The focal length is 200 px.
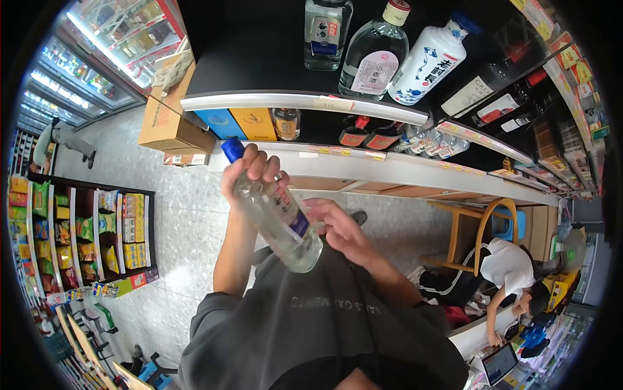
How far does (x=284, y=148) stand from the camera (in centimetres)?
64.7

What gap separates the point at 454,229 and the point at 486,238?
26.8 centimetres

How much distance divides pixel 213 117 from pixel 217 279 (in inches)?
15.57

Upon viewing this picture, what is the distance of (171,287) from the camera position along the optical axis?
1299 mm

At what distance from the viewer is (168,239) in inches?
53.51

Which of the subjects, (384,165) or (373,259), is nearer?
(373,259)

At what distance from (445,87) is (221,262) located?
57.8 centimetres

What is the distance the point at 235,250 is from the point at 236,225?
50 millimetres

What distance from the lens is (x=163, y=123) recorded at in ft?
1.407

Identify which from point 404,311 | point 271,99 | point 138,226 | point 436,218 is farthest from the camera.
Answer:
point 436,218

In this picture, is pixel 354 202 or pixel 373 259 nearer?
pixel 373 259

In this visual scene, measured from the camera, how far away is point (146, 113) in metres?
0.432

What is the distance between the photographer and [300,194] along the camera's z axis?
58.20 inches

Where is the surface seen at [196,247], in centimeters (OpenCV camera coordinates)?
(-92.5, 40.1, 135.7)

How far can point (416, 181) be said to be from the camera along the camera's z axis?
2.471 ft

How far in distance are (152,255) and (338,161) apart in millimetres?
1697

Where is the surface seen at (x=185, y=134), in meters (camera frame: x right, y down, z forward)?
(-0.359, -0.175, 0.459)

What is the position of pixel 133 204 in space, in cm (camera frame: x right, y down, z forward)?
(-140.3, 6.2, 108.5)

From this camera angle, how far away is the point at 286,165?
698mm

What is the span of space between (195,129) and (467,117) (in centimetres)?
73.3

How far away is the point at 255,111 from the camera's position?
0.444m

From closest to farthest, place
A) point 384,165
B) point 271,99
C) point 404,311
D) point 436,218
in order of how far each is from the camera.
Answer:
1. point 404,311
2. point 271,99
3. point 384,165
4. point 436,218
